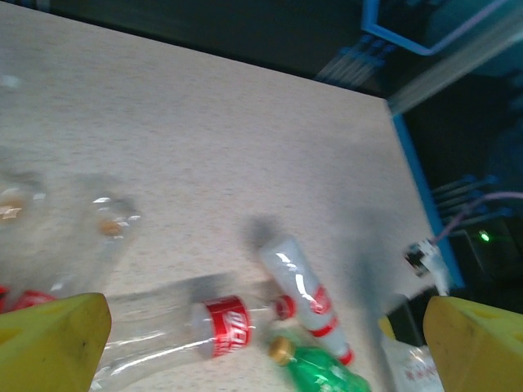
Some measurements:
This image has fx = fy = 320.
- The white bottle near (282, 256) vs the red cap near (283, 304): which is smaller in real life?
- the red cap
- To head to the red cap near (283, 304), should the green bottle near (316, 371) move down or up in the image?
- up
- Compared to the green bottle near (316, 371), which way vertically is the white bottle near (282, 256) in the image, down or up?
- up
